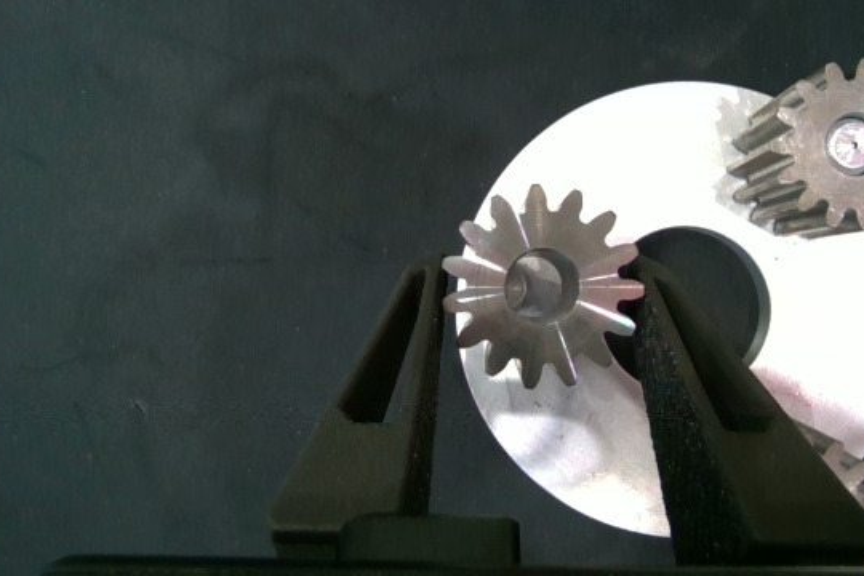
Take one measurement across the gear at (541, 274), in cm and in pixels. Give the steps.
True size ≈ 3.8 cm
Edges: (535, 184), (548, 363)
Apparent size = √((548 − 535)² + (363 − 184)²) = 179 px
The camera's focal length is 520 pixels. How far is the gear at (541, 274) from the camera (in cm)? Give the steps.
Distance = focal length × true size / apparent size = 520 × 3.8 / 179 = 11.0 cm
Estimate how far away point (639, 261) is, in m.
0.118
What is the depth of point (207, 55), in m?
0.168
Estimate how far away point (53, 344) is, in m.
0.171
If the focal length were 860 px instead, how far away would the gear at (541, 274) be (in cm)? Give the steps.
Distance = focal length × true size / apparent size = 860 × 3.8 / 179 = 18.3 cm
